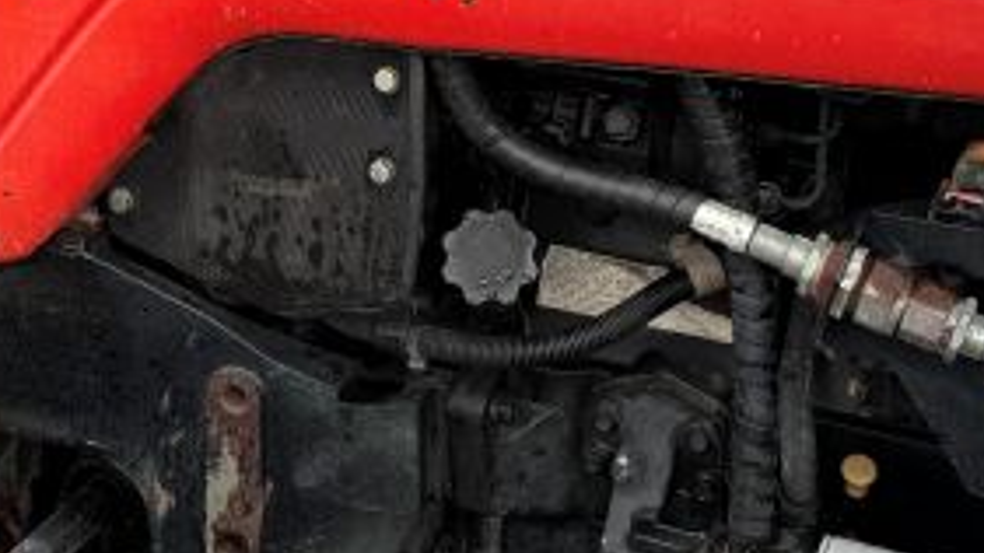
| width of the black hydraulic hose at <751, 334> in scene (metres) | 0.03 |
